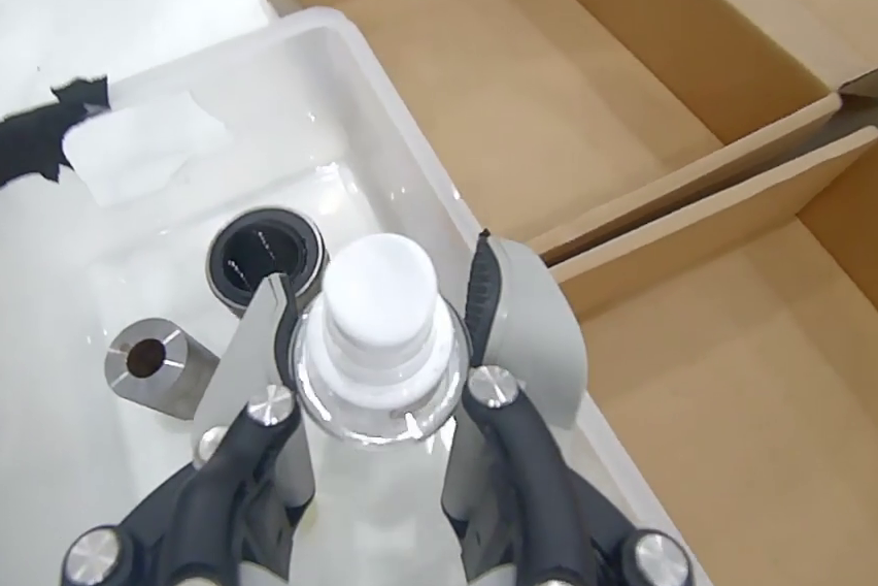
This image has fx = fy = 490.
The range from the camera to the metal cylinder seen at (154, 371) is 22.6 centimetres.
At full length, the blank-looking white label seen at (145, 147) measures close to 7.4 centimetres.
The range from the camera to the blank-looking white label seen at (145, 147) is 24.8 centimetres.
